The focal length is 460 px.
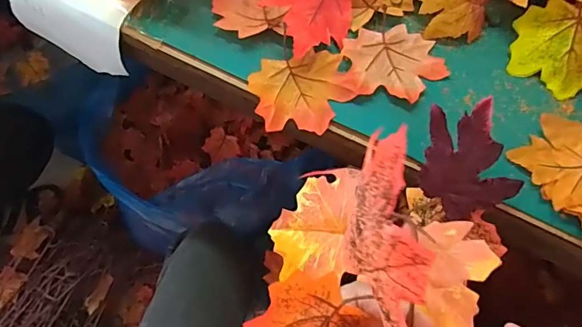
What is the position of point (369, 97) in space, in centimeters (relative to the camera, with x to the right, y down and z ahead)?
(6.9, -5.8, 40.5)

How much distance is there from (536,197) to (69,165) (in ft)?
4.007

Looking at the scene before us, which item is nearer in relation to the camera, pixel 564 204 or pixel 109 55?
pixel 564 204

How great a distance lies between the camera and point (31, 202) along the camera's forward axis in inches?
41.83

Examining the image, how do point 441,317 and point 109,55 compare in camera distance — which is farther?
point 109,55

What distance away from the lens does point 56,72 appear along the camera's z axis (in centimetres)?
95.4

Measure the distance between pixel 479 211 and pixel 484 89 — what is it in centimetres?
12.3

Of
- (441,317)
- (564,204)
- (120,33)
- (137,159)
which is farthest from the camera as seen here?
(137,159)

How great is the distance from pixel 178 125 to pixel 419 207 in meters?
0.761

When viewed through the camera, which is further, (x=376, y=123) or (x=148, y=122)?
(x=148, y=122)

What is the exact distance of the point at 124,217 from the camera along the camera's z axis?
38.16 inches

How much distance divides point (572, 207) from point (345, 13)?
0.845 ft

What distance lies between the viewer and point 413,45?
1.412ft

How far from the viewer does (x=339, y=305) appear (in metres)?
0.236

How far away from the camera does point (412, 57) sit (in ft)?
1.396

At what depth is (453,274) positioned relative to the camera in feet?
0.837

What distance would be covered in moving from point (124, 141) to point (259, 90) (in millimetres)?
695

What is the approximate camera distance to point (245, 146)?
1000mm

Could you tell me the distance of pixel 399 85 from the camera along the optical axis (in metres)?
0.406

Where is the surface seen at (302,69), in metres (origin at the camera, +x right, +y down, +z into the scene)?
(0.010, -0.086, 0.415)

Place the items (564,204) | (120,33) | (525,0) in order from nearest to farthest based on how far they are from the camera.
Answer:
1. (564,204)
2. (525,0)
3. (120,33)

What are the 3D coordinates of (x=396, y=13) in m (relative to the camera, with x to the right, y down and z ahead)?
(0.101, -0.145, 0.441)

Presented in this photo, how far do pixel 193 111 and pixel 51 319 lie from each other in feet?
1.631
